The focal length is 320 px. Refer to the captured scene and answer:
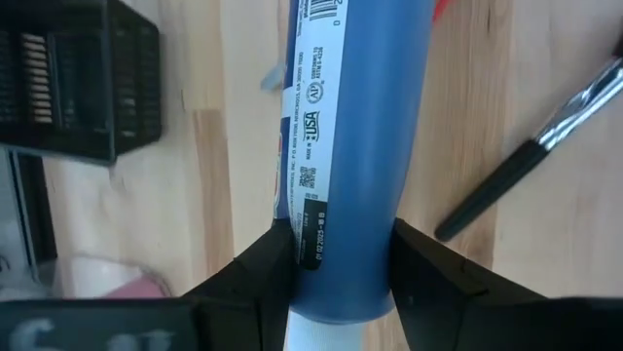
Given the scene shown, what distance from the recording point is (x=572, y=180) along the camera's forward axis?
0.155m

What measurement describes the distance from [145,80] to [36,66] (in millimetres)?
136

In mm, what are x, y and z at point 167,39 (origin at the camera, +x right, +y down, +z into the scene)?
(-108, -103, 233)

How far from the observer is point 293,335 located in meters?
0.093

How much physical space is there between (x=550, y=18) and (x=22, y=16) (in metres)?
0.360

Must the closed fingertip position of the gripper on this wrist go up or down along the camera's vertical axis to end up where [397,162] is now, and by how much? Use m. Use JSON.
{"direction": "up", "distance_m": 0.023}

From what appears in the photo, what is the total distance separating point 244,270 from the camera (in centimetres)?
6.8

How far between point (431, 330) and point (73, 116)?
0.335 m

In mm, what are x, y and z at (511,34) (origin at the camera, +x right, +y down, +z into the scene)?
(98, -71, 155)

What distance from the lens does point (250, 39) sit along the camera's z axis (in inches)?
8.19

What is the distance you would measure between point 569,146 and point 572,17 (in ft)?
0.198

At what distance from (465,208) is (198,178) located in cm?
18.6

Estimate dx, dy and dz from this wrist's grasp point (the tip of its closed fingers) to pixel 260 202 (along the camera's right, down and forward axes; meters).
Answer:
(-0.048, -0.002, 0.115)

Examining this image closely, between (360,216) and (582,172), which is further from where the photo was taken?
(582,172)

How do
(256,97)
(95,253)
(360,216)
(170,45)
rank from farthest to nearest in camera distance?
(95,253) > (170,45) > (256,97) > (360,216)

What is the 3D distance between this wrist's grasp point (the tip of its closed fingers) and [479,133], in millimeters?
106

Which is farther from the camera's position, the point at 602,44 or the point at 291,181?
the point at 602,44

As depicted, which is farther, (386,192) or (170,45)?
(170,45)

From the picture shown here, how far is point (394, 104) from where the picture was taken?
8.3 cm

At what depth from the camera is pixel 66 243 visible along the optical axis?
31.8 centimetres

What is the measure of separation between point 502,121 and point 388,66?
0.113 metres

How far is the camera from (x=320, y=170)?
8.5cm

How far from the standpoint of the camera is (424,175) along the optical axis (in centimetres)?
18.1

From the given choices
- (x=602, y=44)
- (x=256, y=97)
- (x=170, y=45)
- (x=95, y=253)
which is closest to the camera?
(x=602, y=44)

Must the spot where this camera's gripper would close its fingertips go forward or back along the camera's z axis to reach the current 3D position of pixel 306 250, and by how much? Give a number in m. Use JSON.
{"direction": "back", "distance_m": 0.022}

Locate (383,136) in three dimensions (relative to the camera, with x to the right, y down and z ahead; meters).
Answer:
(0.018, -0.011, 0.083)

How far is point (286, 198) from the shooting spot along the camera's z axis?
93 mm
